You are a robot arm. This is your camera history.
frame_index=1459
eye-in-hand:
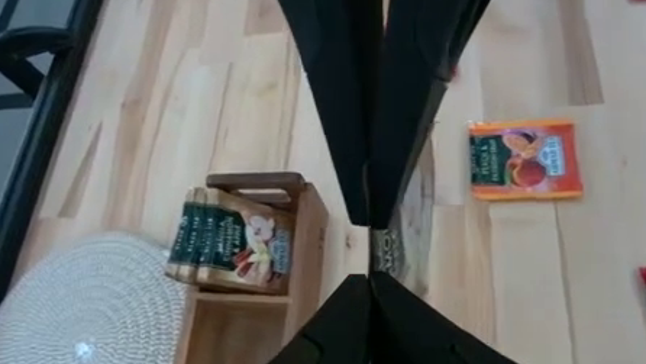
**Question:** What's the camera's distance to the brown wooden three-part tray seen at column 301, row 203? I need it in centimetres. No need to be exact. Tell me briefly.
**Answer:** I'd estimate 32 centimetres.

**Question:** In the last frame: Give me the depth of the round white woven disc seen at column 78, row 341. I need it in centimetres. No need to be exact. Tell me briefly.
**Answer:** 36 centimetres or so.

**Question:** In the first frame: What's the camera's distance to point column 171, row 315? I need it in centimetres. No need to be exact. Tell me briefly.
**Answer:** Approximately 35 centimetres.

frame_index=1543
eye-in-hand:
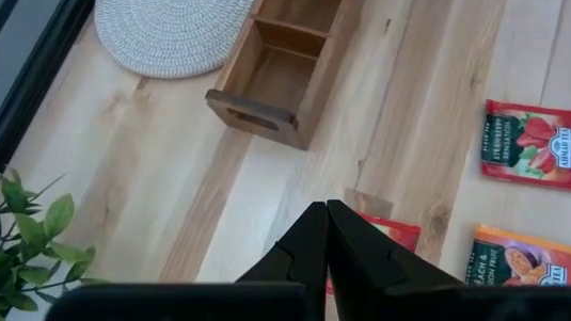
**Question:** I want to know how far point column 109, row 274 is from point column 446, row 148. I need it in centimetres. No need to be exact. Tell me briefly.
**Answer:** 30 centimetres or so.

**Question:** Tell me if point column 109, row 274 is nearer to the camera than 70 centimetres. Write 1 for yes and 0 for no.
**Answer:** 1

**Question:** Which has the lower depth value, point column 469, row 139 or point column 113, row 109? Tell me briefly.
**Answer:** The closer one is point column 469, row 139.

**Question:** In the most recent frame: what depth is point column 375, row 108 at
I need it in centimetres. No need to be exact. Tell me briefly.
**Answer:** About 30 centimetres.

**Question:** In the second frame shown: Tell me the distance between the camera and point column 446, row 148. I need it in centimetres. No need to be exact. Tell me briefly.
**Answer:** Point column 446, row 148 sits about 28 centimetres away.

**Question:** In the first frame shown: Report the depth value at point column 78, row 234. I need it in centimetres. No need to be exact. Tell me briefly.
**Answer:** About 41 centimetres.

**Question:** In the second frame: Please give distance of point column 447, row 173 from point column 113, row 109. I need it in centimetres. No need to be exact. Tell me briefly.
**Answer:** About 31 centimetres, straight-line.

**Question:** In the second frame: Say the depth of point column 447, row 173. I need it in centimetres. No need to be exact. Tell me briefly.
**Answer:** Approximately 27 centimetres.

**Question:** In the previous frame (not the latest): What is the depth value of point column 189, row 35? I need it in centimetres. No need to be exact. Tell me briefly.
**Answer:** That's 50 centimetres.

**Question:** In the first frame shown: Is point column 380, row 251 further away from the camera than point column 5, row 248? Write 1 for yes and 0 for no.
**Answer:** 0

